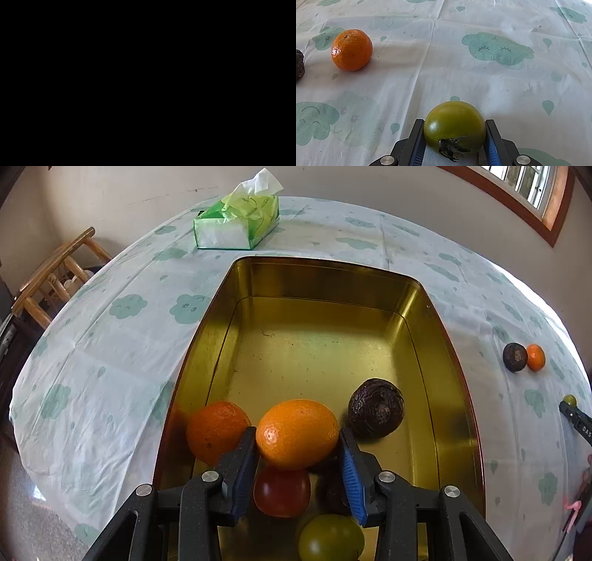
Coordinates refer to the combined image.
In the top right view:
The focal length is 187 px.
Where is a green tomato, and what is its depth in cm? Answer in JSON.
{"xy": [454, 129], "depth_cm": 9.5}
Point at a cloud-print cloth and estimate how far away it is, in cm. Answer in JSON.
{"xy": [485, 23], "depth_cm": 20.5}
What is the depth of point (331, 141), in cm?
11.5
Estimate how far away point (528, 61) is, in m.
0.167
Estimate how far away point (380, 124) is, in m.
0.127
